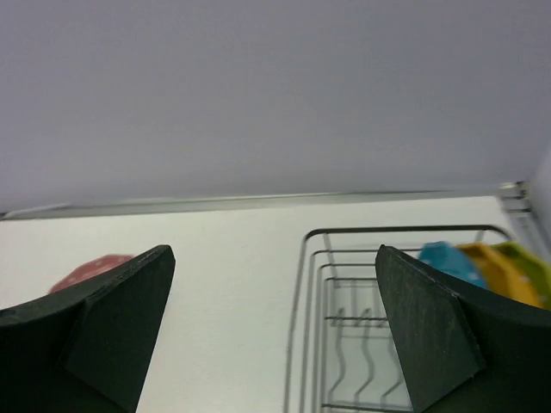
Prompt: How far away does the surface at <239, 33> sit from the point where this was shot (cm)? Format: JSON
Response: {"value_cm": 45.0}

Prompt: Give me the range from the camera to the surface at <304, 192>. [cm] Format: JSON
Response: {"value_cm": 67.3}

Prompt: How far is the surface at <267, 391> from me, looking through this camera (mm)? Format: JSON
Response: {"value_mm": 433}

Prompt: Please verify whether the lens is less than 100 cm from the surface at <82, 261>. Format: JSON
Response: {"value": true}

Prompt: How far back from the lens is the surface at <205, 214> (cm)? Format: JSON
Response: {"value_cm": 68.1}

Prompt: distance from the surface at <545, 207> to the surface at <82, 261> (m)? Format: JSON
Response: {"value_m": 0.812}

